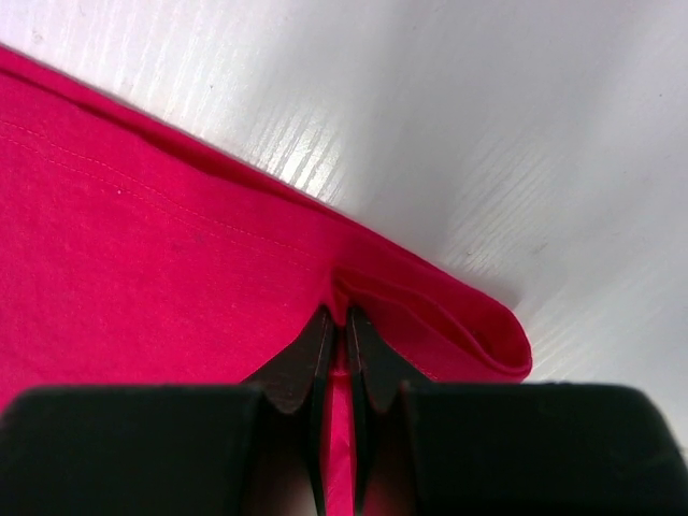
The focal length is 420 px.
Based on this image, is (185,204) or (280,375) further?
(185,204)

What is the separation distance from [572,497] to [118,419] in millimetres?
33

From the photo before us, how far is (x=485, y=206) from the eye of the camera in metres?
0.13

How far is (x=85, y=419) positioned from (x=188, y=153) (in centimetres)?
10.7

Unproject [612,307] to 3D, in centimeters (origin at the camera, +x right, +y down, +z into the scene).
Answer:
(8.9, 1.7, 13.7)

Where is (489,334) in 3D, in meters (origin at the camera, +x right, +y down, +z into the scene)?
(0.050, 0.026, 0.143)

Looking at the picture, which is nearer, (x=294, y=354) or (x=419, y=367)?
(x=294, y=354)

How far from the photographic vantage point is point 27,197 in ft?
0.46

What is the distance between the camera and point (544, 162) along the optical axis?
0.12 m

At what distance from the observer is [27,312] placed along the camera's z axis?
0.538ft

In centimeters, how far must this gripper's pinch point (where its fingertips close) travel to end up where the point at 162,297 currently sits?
6.2

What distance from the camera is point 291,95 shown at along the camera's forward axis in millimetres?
118

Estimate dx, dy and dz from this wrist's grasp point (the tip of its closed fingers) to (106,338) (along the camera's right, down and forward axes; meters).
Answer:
(-0.089, 0.013, 0.015)

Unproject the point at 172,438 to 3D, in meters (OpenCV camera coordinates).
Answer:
(-0.012, 0.013, 0.031)

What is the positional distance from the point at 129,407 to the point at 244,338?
12.6cm

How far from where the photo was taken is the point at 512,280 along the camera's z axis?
13.7 cm

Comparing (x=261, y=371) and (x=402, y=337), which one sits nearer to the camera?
(x=261, y=371)

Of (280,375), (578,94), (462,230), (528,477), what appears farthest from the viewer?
(462,230)

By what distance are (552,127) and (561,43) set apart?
0.02 metres

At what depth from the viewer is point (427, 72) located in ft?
0.36

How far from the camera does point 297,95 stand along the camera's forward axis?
118 mm

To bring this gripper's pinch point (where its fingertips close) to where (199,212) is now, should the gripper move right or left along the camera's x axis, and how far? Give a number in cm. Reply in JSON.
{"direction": "left", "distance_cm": 4.2}

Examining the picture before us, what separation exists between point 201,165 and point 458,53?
0.259 feet

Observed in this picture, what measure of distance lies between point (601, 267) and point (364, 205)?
0.251ft

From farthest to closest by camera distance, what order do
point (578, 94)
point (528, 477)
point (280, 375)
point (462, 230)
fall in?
point (462, 230), point (578, 94), point (280, 375), point (528, 477)

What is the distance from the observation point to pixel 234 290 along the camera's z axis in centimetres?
14.7

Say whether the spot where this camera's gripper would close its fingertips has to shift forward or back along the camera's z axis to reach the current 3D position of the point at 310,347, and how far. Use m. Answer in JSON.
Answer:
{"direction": "back", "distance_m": 0.048}
